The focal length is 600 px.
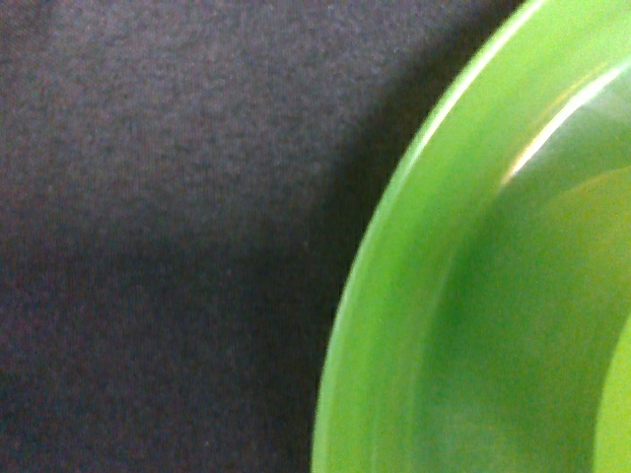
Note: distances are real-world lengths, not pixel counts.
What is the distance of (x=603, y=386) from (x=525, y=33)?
2.29 inches

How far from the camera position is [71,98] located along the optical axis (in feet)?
0.34

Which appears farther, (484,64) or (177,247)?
(177,247)

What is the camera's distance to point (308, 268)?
10.2 centimetres

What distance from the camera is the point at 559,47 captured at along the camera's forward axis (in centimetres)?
9.0

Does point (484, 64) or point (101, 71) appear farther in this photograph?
point (101, 71)

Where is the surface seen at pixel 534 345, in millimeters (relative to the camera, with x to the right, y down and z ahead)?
(36, 18, 99)

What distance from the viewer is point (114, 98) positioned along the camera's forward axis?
0.337ft

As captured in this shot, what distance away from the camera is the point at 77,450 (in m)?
0.10

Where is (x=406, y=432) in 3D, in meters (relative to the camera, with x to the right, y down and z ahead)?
(0.014, 0.031, 0.096)

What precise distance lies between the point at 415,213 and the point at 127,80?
54mm

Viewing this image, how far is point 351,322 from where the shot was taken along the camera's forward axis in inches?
3.24

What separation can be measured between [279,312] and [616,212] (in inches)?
2.29

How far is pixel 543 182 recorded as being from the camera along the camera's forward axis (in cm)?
9.8

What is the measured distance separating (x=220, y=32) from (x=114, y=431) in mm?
70

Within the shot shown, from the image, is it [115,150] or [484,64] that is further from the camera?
[115,150]

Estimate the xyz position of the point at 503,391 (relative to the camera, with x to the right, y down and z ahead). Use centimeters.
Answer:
(3.1, 2.5, 9.9)

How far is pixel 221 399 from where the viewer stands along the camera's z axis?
0.10 meters

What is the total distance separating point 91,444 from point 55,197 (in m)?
0.04

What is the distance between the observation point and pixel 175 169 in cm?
10.2

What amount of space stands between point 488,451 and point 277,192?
55 millimetres
